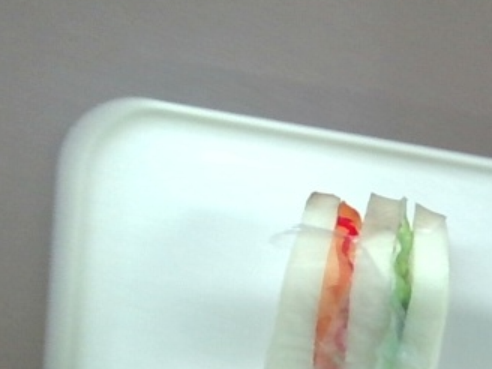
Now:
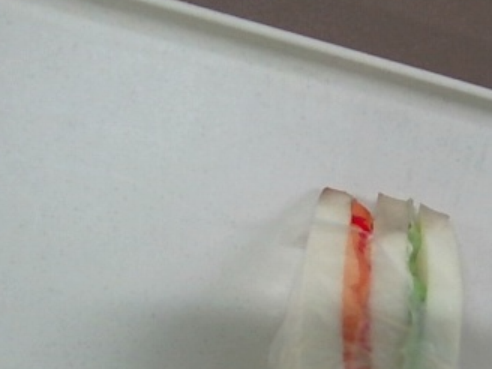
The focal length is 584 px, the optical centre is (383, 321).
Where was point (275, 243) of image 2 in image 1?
hidden
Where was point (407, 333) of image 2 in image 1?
moved
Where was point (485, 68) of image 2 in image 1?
out of view
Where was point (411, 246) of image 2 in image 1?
moved
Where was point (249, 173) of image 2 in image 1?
hidden
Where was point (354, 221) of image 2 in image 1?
moved
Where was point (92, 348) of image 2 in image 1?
out of view
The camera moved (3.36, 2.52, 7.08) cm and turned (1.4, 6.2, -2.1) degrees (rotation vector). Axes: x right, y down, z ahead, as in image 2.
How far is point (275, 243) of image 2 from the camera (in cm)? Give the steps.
Same point in image 1: hidden, so can't triangulate
Estimated depth ≈ 20.5 cm
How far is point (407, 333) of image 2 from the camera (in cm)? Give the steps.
Same point in image 1: it moved, so can't triangulate
Estimated depth ≈ 14.9 cm
